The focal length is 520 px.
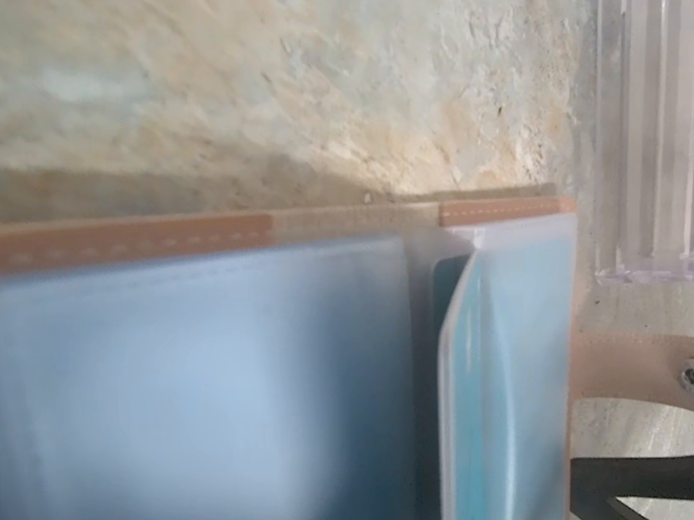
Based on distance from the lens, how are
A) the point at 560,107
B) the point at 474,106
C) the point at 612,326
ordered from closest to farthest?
the point at 474,106 < the point at 560,107 < the point at 612,326

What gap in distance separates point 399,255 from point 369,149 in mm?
18

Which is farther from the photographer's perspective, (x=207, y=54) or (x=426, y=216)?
(x=426, y=216)

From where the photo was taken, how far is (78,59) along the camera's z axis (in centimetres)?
6.7

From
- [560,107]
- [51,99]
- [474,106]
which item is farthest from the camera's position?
[560,107]

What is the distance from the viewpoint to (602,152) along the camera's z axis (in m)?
0.157

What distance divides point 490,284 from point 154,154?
2.66 inches

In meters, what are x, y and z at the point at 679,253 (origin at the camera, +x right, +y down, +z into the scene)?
(0.127, -0.003, 0.177)

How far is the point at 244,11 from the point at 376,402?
0.059 meters

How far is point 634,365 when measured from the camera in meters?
0.138

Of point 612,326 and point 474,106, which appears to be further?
point 612,326

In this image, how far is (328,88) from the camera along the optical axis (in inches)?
3.49

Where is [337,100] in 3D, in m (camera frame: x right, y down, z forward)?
(-0.001, -0.024, 0.090)

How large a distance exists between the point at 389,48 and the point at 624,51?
109 millimetres

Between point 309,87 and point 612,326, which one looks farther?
point 612,326

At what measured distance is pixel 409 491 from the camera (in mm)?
96

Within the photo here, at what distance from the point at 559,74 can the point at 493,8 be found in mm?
33

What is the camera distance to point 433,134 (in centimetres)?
10.5

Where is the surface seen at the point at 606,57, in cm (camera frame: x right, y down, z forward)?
(8.1, -5.9, 15.5)

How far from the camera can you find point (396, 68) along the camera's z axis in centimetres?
9.8

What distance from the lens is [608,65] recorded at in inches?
6.13

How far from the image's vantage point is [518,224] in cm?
11.6

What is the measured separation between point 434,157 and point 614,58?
94 millimetres
